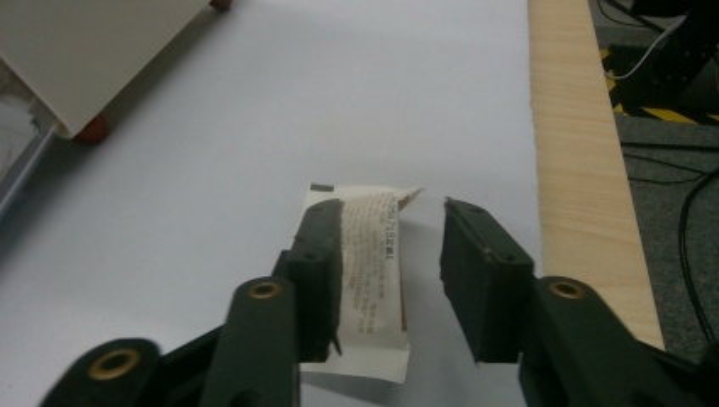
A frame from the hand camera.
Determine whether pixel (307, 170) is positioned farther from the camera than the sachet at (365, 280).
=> Yes.
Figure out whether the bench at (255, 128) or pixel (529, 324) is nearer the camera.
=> Pixel (529, 324).
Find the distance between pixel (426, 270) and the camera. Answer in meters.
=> About 0.128 meters.
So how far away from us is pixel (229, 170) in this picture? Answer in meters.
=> About 0.158 meters.
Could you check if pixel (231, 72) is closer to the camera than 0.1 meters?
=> No.
